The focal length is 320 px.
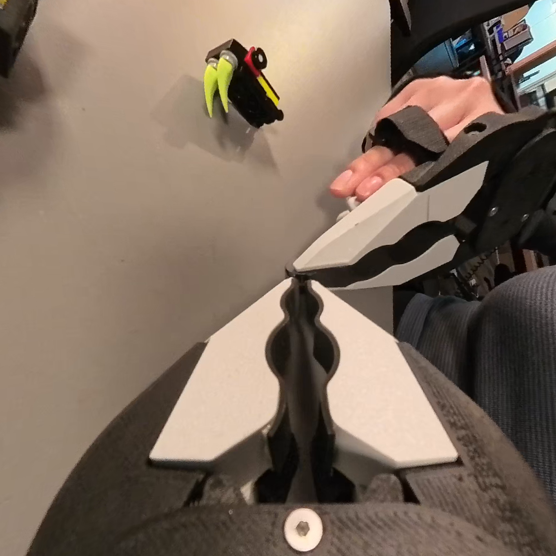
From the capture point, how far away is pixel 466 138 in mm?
139

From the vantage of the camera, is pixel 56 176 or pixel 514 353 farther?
pixel 514 353

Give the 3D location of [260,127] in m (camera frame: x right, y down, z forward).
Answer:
(-0.007, -0.078, 0.182)

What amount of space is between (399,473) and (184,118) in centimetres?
15.0

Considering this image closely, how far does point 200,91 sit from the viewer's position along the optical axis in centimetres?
15.7

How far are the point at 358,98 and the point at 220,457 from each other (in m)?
0.327

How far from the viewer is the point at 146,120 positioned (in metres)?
0.132

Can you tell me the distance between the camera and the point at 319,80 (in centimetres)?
25.4

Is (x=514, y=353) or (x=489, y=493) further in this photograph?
(x=514, y=353)

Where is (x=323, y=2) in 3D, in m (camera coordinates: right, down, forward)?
(0.043, -0.231, 0.298)

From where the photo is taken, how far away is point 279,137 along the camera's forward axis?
19.5cm

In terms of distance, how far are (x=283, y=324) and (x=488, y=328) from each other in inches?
9.00

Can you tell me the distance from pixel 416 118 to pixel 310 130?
0.263 feet

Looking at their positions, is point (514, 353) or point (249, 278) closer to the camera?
point (249, 278)

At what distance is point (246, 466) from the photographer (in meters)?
0.064

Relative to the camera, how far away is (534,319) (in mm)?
216

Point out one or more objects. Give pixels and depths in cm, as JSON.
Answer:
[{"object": "worktop", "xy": [113, 223], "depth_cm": 11.0}]

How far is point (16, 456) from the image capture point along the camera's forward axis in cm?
7.6
